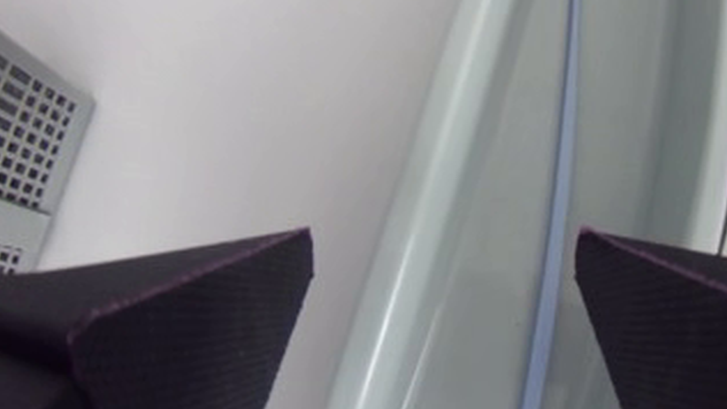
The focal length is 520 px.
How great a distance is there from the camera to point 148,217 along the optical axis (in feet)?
0.71

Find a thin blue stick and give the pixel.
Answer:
(557, 219)

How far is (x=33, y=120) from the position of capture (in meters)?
0.20

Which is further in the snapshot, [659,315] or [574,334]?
[574,334]

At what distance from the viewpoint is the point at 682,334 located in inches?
2.58

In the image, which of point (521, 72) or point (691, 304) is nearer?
point (691, 304)

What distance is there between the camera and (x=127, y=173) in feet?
0.73

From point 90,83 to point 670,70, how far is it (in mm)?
268

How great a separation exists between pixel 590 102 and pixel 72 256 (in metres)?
0.24

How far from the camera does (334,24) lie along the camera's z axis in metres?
0.21

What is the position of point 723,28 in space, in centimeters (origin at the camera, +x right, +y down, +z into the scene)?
(11.0, -5.1, 12.6)

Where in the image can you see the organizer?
(424, 217)

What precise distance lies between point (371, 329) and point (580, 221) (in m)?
0.09

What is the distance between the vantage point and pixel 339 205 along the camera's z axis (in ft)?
0.65

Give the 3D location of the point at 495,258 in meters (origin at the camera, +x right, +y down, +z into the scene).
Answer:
(0.045, 0.020, 0.179)

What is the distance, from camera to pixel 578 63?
0.606ft

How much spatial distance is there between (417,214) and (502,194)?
5.3 cm

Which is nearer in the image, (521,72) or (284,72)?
(521,72)

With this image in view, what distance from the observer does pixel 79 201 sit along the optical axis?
0.23m
